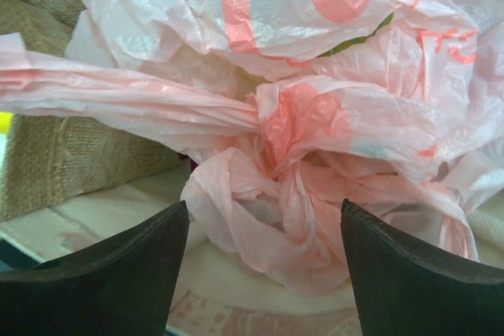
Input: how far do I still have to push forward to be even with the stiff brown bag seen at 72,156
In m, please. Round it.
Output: 0.04
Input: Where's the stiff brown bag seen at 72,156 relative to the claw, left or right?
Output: left
